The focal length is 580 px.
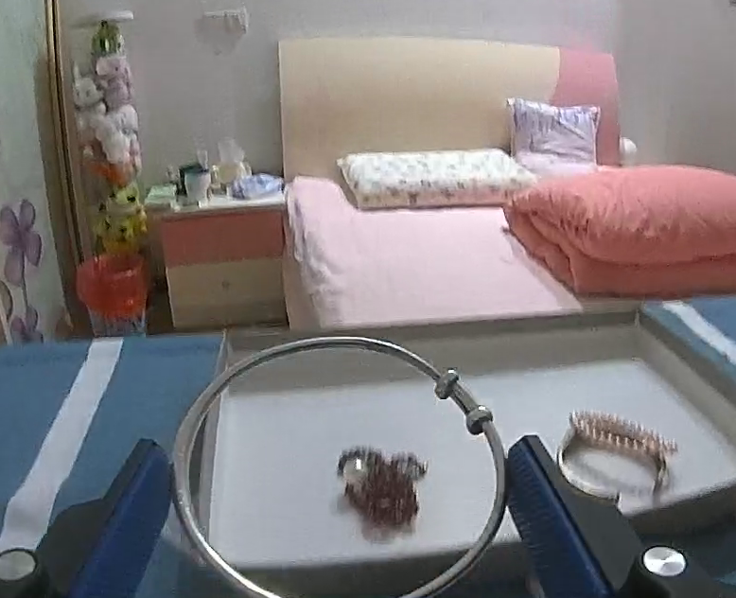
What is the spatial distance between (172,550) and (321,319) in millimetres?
1010

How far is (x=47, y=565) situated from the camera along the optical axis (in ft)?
0.23

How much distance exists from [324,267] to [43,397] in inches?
43.43

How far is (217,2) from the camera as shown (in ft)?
6.47

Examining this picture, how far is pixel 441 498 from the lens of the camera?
291 millimetres

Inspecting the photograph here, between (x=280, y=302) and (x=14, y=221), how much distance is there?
98.3 centimetres

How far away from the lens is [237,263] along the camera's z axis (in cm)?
202.6

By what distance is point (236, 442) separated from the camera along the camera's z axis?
333 mm

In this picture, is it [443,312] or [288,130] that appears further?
[288,130]

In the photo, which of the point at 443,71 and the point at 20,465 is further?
the point at 443,71

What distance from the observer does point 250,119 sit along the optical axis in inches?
85.42

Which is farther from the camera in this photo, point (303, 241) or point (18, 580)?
point (303, 241)

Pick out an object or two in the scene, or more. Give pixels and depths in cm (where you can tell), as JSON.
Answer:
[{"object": "rose-gold bracelet", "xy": [618, 444]}, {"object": "grey tray", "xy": [674, 390], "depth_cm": 37.9}, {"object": "silver bangle", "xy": [339, 477]}]

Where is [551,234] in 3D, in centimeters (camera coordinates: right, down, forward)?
(48.6, -17.2, 148.7)

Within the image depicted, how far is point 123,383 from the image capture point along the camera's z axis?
15.35 inches

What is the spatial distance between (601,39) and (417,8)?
0.87 meters

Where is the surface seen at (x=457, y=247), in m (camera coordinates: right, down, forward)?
(0.244, -0.141, 1.573)

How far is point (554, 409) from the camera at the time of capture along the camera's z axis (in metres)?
0.36
